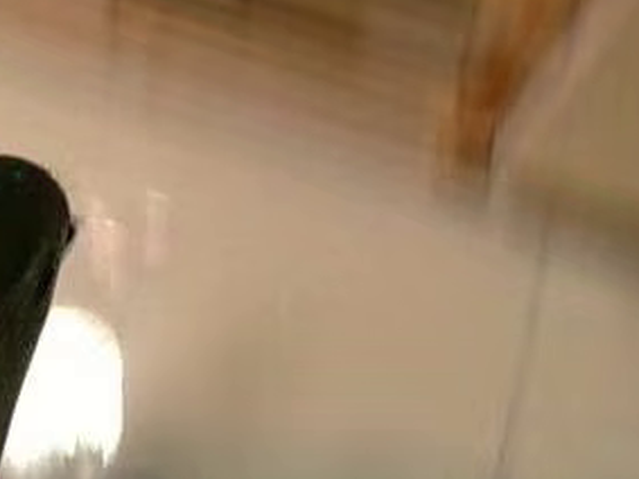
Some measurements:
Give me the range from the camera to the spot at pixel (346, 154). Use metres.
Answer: approx. 0.824 metres
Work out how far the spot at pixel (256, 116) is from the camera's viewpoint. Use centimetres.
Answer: approx. 83.0 centimetres
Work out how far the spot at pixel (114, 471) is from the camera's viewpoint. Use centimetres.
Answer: approx. 73.4 centimetres
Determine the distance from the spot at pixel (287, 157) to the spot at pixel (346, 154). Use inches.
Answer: approx. 2.1 inches
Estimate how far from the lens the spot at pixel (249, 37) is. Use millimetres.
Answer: approx. 834 millimetres
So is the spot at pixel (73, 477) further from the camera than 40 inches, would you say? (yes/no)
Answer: no
